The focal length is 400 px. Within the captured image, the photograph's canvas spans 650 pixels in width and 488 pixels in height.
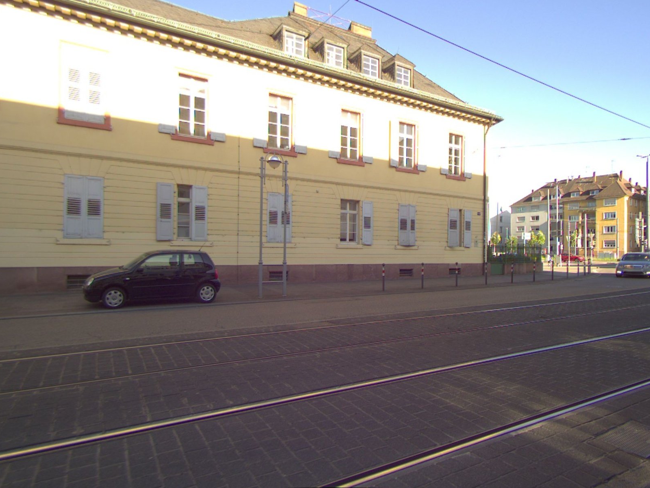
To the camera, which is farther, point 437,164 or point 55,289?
point 437,164

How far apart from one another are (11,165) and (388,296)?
40.8 feet

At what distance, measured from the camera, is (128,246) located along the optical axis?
47.0ft

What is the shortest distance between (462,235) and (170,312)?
1721 cm

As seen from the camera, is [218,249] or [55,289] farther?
[218,249]

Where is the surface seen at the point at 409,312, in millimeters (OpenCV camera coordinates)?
(1967, 1512, 9186)

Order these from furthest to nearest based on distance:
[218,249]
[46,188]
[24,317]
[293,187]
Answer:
[293,187], [218,249], [46,188], [24,317]

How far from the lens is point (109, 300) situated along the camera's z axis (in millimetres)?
10413

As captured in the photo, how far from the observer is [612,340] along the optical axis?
6290 mm

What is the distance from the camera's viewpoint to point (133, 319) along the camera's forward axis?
8.85 metres

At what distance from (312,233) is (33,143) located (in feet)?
33.8

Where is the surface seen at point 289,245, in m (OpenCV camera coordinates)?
(-1.51, 0.04, 17.30)

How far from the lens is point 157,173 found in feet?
48.5

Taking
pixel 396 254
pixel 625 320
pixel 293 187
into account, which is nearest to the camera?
pixel 625 320

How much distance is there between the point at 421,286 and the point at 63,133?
13.6m

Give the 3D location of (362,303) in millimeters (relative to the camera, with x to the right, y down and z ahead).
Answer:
(1085, 1620, 11266)

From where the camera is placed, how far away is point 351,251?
18871mm

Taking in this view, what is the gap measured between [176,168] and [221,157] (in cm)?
174

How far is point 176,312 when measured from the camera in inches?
379

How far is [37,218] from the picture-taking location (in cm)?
1307

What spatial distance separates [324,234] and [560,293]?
955cm

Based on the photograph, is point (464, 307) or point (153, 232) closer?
point (464, 307)

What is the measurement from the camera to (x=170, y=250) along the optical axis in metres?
15.0
